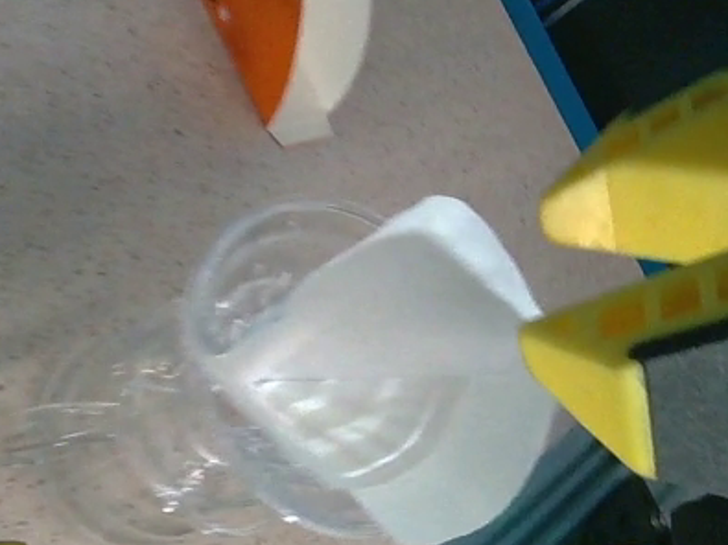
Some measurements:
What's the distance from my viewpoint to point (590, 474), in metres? 0.531 m
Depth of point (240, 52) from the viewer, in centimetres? 45.3 cm
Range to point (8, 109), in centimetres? 36.0 cm
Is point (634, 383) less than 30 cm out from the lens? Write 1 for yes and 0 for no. 1
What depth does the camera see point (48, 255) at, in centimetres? 34.5 cm
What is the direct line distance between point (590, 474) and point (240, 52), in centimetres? 38.3 cm
